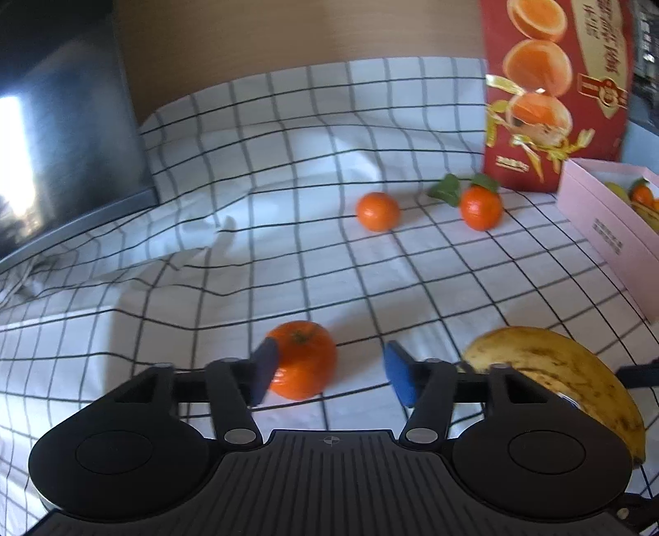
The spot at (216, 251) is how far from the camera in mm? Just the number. 295
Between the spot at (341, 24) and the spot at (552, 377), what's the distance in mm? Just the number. 393
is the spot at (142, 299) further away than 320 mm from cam no
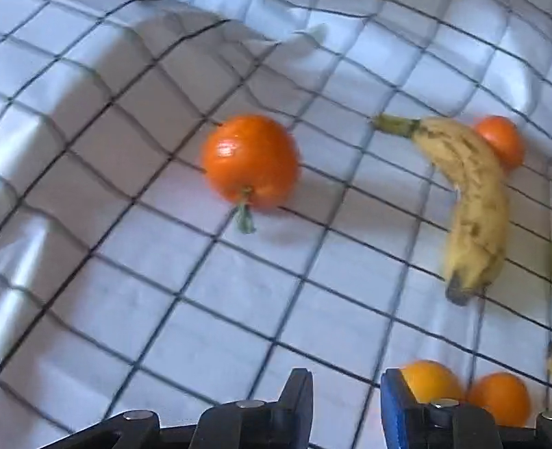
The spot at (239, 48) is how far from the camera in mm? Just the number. 344
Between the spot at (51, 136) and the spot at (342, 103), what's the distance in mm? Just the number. 203
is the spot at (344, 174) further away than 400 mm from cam no
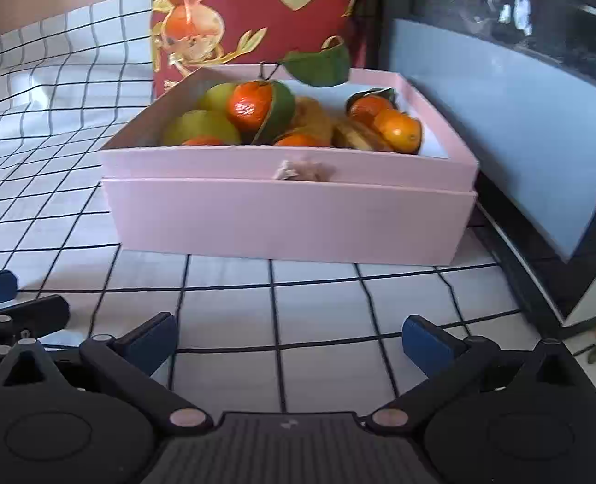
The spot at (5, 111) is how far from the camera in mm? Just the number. 330
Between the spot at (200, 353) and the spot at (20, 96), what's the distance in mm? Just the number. 466
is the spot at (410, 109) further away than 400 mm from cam no
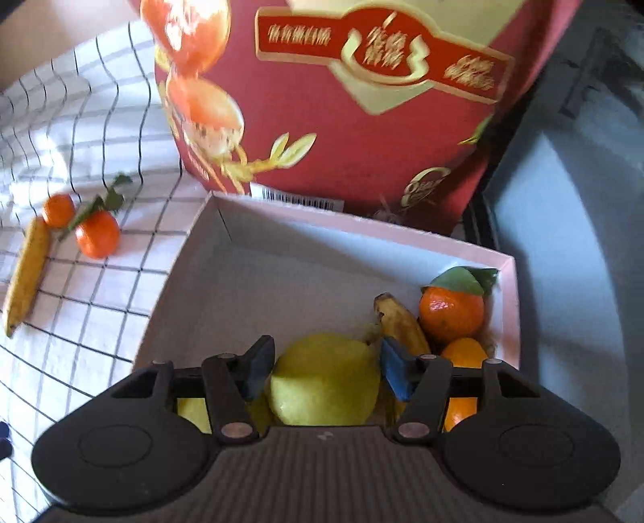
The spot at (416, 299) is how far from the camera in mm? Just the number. 203
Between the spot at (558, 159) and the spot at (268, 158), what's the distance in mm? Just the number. 178
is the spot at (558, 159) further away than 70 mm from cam yes
